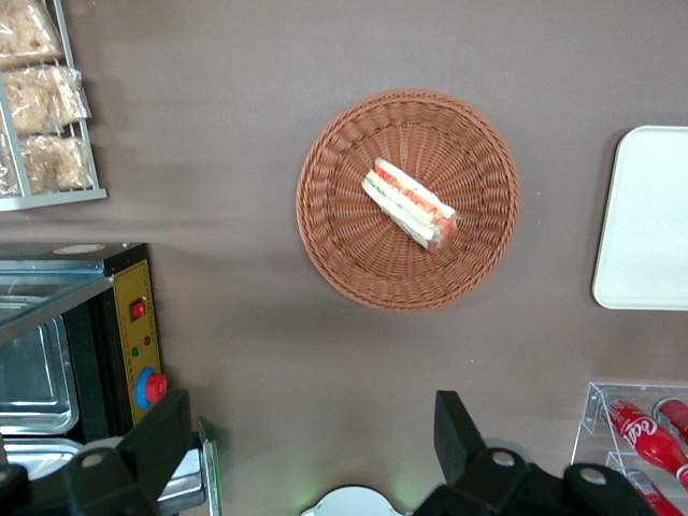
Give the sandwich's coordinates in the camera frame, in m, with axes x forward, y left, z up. [0.499, -0.077, 0.072]
